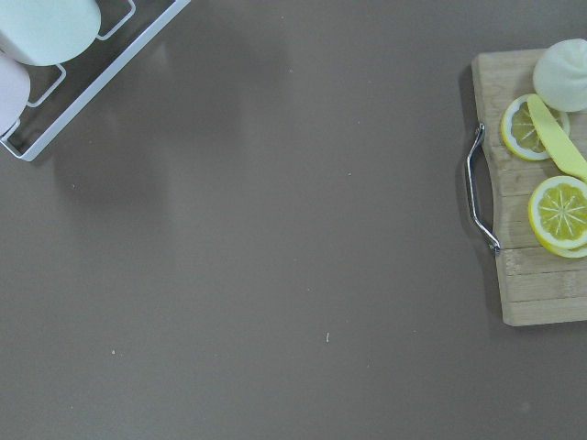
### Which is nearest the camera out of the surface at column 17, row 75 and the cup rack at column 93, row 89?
the surface at column 17, row 75

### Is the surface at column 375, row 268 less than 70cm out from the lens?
yes

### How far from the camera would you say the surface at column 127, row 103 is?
about 39.3cm

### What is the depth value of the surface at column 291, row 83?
about 39.3cm

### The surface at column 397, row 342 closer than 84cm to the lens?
yes

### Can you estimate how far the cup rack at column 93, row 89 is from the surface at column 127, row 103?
about 3.2cm

